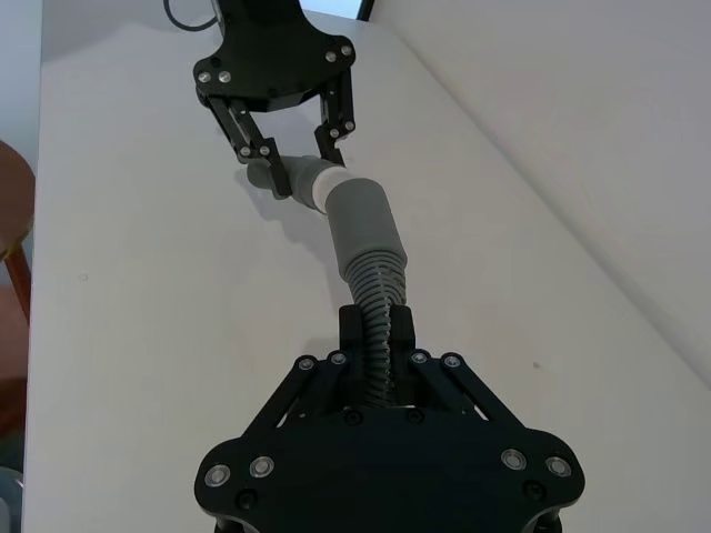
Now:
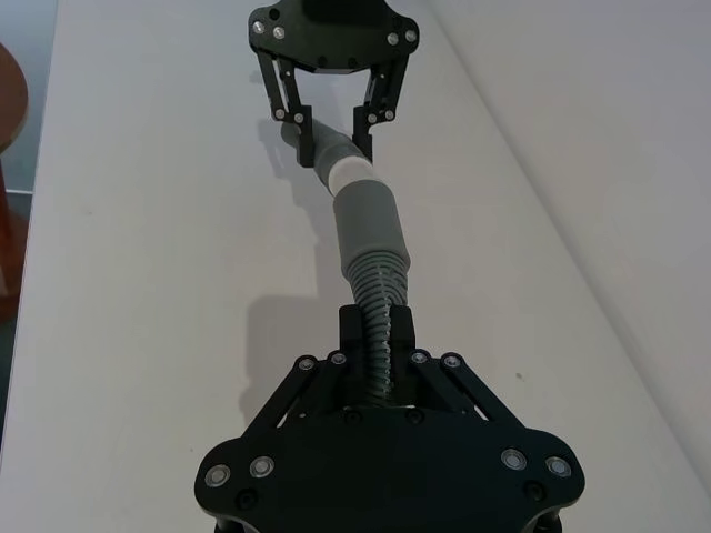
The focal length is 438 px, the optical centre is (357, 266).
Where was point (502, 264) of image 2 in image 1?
[504, 262]
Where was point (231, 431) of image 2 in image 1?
hidden
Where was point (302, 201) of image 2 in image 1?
[293, 237]
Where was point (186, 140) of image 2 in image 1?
[175, 202]
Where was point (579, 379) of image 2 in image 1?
[603, 361]
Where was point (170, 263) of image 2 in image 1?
[174, 318]
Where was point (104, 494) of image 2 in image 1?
out of view
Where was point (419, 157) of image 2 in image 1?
[403, 175]
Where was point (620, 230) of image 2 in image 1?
[617, 206]
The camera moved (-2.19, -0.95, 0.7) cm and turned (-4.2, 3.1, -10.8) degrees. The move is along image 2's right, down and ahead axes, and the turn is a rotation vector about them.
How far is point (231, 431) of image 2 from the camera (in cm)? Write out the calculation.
In image 1: hidden, so can't triangulate
Depth by eye ≈ 24.2 cm
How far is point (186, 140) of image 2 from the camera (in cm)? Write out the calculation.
In image 1: (175, 202)
Lens distortion: small
Corrected for the turn = (175, 202) rotated by (4.2, -3.1, 10.8) degrees = (162, 130)
Disparity in x = 162 - 186 = -24 px
Pixels from centre = 162 - 357 = -195 px
Depth = (focal length · move right - pixels from centre · move ahead) / disparity = (438 · (-2.19) - (-195) · 0.7) / (-24) = (-959.22 - (-136.5)) / (-24) = -822.72 / (-24) = 34.3 cm
